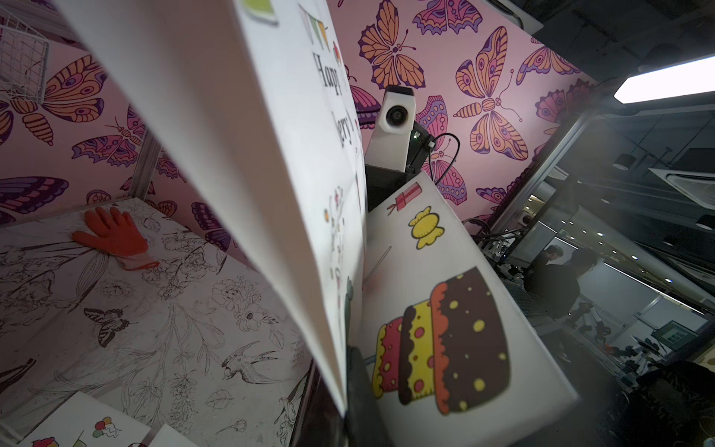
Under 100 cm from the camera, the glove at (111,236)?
Yes
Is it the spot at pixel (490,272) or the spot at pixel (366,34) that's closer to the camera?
spot at pixel (490,272)
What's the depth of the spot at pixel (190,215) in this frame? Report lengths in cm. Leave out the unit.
83.4
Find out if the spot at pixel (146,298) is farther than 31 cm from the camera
Yes
